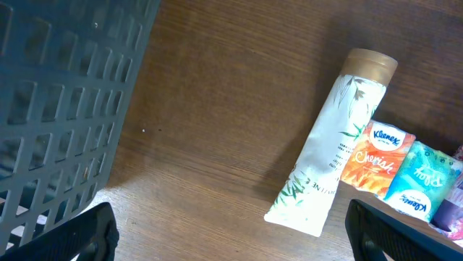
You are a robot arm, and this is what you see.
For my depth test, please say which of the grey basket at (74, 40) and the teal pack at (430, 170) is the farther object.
The teal pack
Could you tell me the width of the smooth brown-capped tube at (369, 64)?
2.7 cm
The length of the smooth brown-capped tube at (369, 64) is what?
4.8 cm
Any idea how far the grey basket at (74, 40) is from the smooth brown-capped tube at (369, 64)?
25.5 cm
